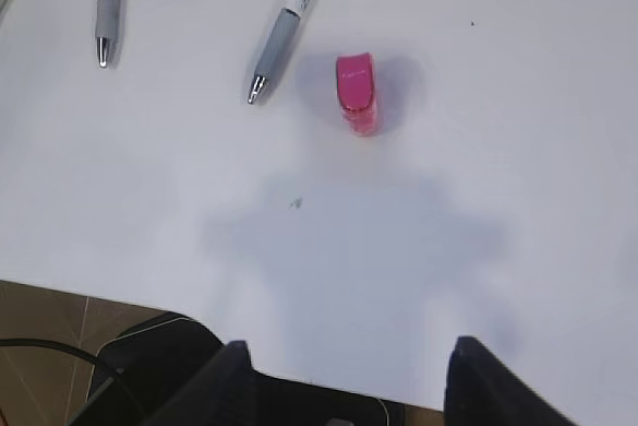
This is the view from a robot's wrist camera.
The straight-line distance between the gripper tips and the pink pencil sharpener seen at (354, 70) is 19 cm.
The sideways and vertical offset from the gripper's axis to the pen seen at (287, 22) is 3 cm to the left and 6 cm up.
Moving straight along its axis, the tool tip reaches the level of the pen seen at (287, 22) after 23 cm.
